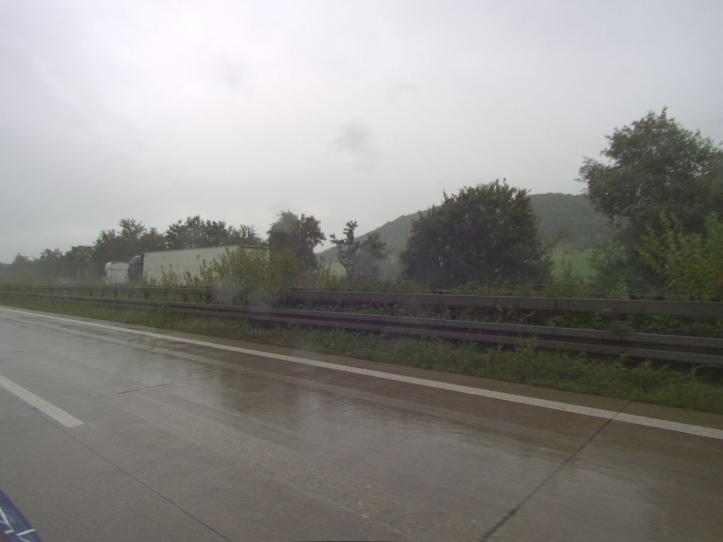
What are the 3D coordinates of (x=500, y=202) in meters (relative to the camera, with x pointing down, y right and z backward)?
(-4.51, 9.41, -30.87)

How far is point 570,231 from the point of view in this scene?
3611 cm

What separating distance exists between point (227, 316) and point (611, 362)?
28.9 feet

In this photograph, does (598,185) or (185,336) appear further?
(598,185)

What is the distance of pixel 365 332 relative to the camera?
28.5ft

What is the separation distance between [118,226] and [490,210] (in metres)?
62.1

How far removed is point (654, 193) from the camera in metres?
27.1

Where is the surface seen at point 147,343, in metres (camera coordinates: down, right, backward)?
(2.14, -6.56, -13.58)

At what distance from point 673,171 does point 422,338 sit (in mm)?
27340

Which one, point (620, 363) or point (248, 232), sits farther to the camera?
point (248, 232)

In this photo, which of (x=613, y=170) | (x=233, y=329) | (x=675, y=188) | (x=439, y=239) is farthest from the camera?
(x=439, y=239)

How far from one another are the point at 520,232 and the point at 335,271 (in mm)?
24049

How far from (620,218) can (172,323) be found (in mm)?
29489

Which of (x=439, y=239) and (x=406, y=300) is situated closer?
(x=406, y=300)

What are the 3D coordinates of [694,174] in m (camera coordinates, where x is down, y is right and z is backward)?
(-5.38, 19.05, -26.43)

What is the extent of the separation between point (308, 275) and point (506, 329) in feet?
15.9

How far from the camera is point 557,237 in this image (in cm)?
3656

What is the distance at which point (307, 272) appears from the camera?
1014cm

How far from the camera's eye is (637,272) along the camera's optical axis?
87.8 ft

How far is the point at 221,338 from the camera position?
430 inches

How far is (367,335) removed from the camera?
28.8 ft

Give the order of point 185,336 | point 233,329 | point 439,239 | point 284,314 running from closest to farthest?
point 284,314, point 233,329, point 185,336, point 439,239

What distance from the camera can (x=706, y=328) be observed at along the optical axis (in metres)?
5.55
